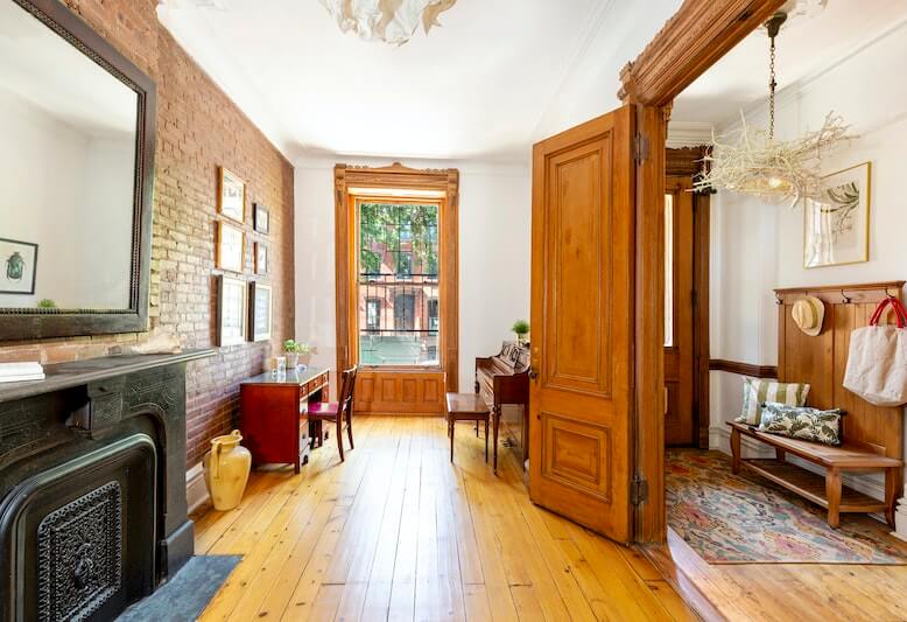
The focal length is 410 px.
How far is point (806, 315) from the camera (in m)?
3.326
